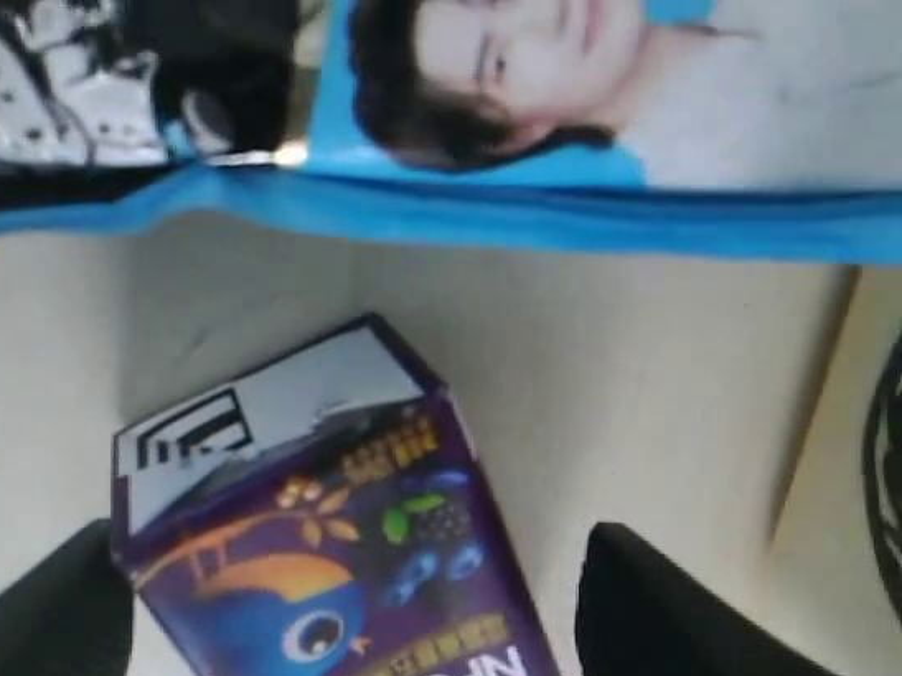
### How far sideways must you move the gripper to be aligned with the white-and-blue pack at (x=721, y=127)?
3.6 centimeters right

### In the wrist-mounted camera's picture, how far above or below the tool's aim does the white-and-blue pack at (x=721, y=127) appear?
6.5 centimeters up

